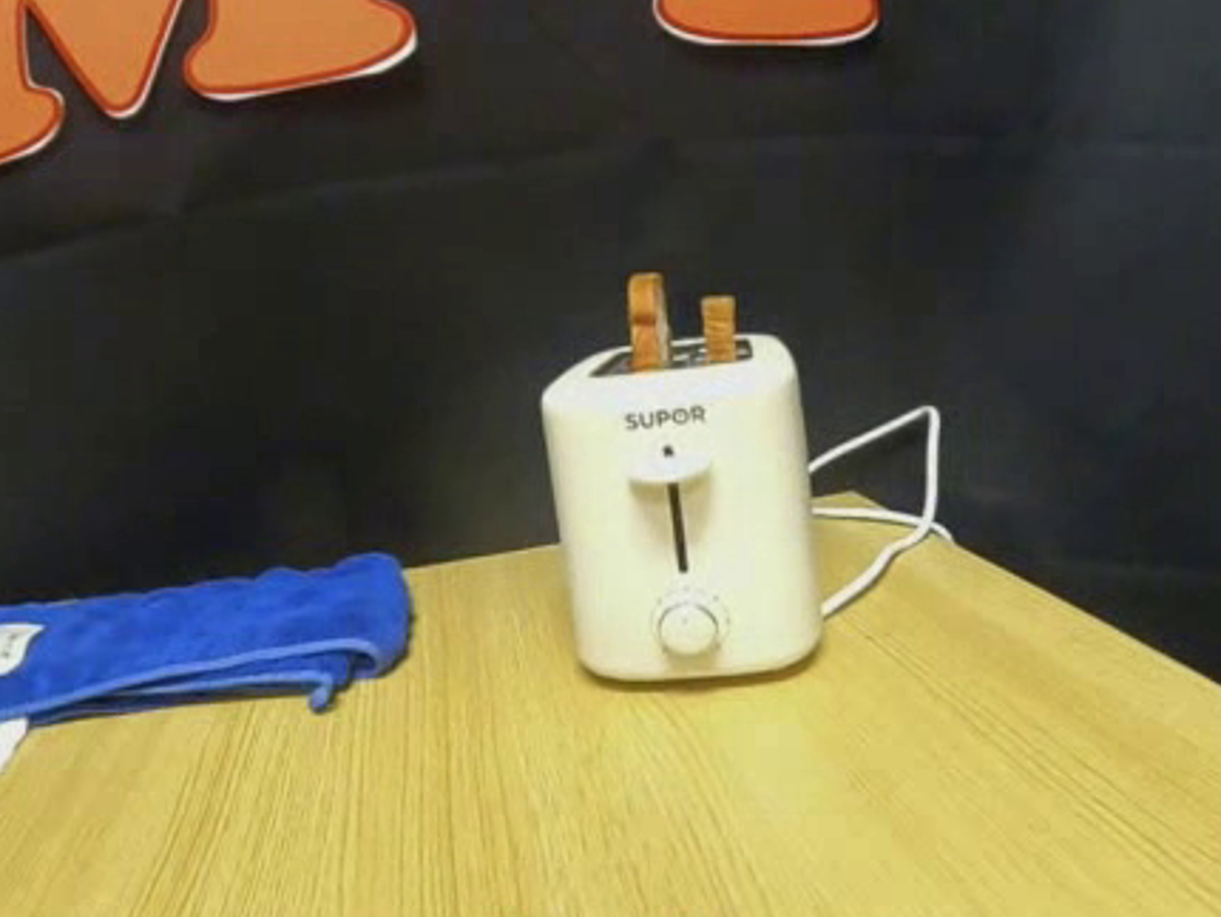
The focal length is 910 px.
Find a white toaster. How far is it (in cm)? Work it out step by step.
Position in the image: (680, 458)
Edge pixels: (558, 526), (809, 496)
Apparent span = √((809 − 558)² + (526 − 496)²) = 253 px
Actual span ≈ 11.8 cm
Distance = focal length × actual span ÷ apparent span = 910 × 11.8 ÷ 253 = 42.4 cm
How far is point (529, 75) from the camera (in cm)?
53.4
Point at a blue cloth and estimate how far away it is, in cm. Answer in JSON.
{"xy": [302, 628], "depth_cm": 53.4}
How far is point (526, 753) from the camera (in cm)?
40.0
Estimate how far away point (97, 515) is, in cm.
63.8
